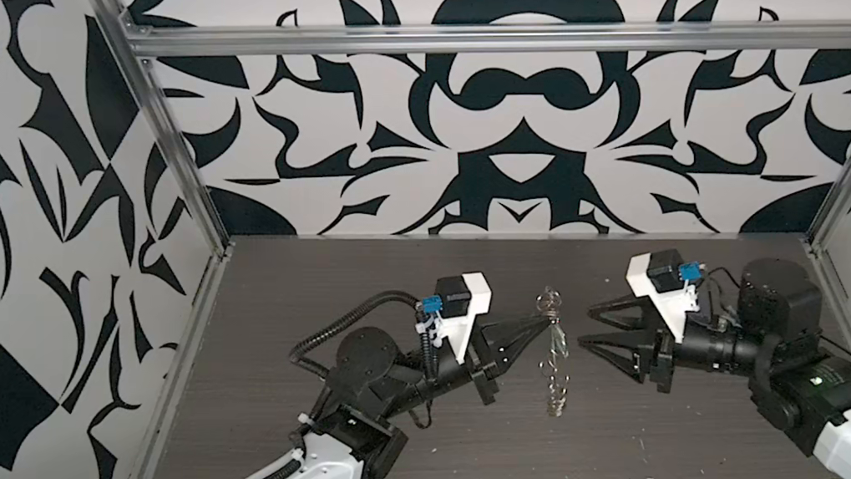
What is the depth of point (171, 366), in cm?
110.6
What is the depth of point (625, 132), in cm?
110.3
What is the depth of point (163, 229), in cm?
108.9
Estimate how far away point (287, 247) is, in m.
1.250
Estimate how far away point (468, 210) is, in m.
1.218
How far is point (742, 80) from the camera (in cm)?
102.9
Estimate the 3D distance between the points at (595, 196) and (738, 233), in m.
0.311
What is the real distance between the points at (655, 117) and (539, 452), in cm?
58.9
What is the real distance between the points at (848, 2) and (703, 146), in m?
0.295
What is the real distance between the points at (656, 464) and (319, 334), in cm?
61.7
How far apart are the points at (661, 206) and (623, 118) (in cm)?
22.0
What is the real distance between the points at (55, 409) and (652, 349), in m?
0.760
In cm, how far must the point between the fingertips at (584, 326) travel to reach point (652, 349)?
9.4
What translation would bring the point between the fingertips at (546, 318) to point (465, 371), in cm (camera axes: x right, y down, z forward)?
-8.6, 5.4, -3.1
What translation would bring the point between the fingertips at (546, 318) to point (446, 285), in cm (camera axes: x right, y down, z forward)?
-10.2, -3.3, -8.4
